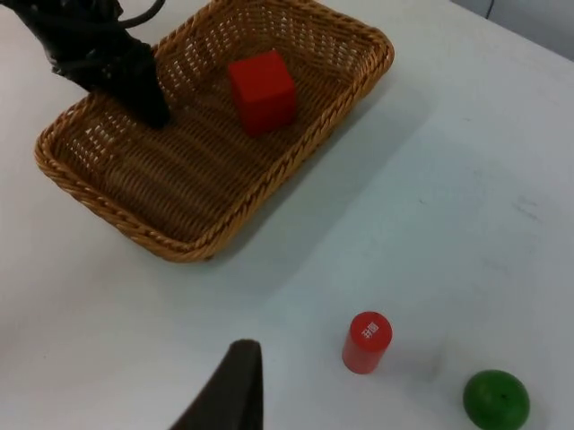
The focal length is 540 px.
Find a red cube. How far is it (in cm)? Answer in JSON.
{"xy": [262, 81], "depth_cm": 47.6}
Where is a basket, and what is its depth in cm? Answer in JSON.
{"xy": [178, 187], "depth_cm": 48.7}
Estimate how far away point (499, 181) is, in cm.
50.2
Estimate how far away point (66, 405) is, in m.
0.410
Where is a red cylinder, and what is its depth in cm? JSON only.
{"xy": [369, 336], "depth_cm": 37.0}
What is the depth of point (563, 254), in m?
0.464
